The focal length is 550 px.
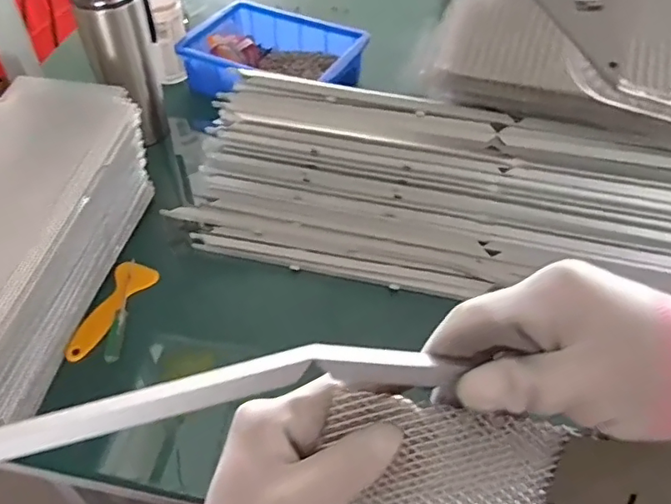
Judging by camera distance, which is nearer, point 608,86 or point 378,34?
point 608,86

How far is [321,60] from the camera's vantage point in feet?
2.752

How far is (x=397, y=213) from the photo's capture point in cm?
63.4

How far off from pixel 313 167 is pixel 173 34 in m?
0.330

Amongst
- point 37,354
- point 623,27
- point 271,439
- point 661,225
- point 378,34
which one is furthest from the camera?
point 378,34

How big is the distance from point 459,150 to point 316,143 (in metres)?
0.165

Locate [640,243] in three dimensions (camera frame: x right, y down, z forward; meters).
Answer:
(0.320, -0.009, 0.606)

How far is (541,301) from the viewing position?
0.236m

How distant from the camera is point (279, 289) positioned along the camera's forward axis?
1.989ft

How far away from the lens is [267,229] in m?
0.636

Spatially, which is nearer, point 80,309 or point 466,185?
point 80,309

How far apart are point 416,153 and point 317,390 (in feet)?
1.430

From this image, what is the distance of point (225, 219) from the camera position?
2.106 feet

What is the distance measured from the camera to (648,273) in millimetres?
600

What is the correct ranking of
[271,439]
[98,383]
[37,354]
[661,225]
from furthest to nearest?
1. [661,225]
2. [98,383]
3. [37,354]
4. [271,439]

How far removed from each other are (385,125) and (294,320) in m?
0.254

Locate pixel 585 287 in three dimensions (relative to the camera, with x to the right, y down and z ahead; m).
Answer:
(0.100, 0.014, 0.229)

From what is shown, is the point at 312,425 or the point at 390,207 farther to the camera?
the point at 390,207

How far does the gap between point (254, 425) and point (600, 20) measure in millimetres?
277

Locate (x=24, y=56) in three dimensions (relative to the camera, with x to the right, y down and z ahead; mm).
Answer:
(-379, -238, 648)

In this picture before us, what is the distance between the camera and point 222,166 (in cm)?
66.2

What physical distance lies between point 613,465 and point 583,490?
2.0 centimetres

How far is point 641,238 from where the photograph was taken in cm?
60.8
